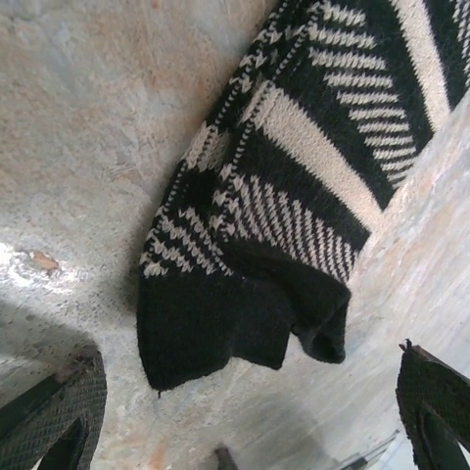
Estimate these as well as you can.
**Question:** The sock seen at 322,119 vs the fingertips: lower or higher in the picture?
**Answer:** higher

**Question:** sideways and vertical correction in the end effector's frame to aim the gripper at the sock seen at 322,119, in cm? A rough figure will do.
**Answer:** right: 2 centimetres / up: 6 centimetres

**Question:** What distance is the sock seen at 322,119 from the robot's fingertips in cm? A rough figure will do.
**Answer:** 6 centimetres

